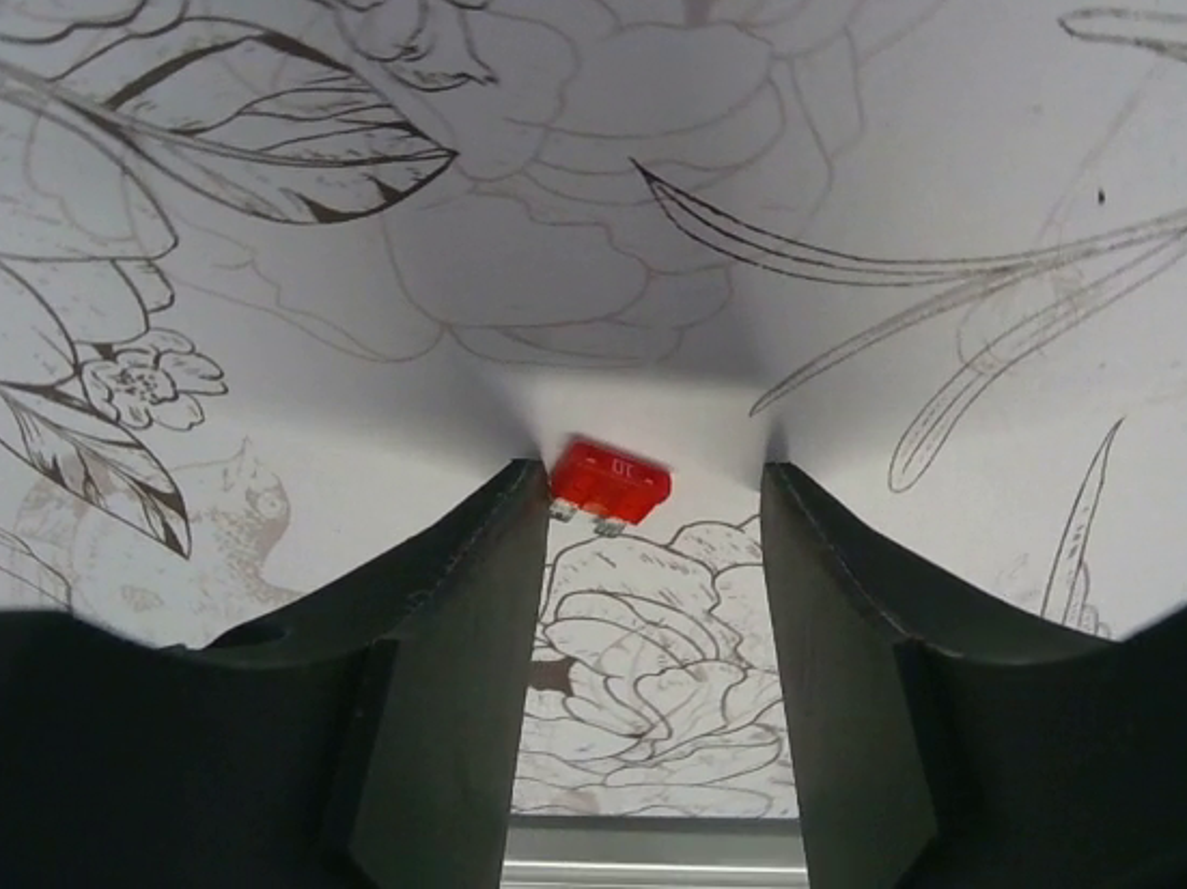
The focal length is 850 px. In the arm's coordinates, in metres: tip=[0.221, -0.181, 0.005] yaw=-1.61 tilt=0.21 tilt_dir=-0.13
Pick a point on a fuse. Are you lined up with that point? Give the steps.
Fuse: pixel (599, 481)
Going straight down, the gripper lands at: (624, 476)
Offset right in the picture ≈ -0.005 m
Offset up in the picture ≈ 0.000 m
Picture right, in the arm's axes = (cos(yaw), sin(yaw)) = (cos(-1.61), sin(-1.61)) = (-0.039, -0.999)
Picture up, in the arm's axes = (-sin(yaw), cos(yaw)) = (0.999, -0.039)
Move = offset right · picture right + offset up · picture up = -0.005 · (-0.039, -0.999) + 0.000 · (0.999, -0.039) = (0.000, 0.005) m
New position = tip + move = (0.221, -0.181) + (0.000, 0.005) = (0.221, -0.176) m
Distance to move = √(0.000² + 0.005²) = 0.005 m
Lined up (within 0.02 m)? 0.005 < 0.02, so yes
